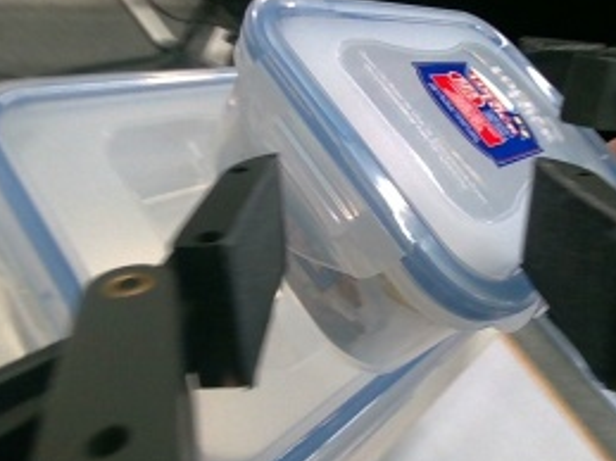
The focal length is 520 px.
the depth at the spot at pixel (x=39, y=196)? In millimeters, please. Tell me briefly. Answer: The range from the camera to the spot at pixel (x=39, y=196) is 112 millimeters.
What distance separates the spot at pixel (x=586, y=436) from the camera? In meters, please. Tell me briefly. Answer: Measured from the camera, the spot at pixel (x=586, y=436) is 0.543 meters away.
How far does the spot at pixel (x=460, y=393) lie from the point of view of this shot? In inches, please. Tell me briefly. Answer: In this image, the depth of the spot at pixel (x=460, y=393) is roughly 19.7 inches.
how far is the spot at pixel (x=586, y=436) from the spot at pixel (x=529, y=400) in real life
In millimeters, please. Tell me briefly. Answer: From the spot at pixel (x=529, y=400) to the spot at pixel (x=586, y=436) it is 82 millimeters.
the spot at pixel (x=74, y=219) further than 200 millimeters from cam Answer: no
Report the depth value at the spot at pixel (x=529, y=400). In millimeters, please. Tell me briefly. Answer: The range from the camera to the spot at pixel (x=529, y=400) is 537 millimeters.
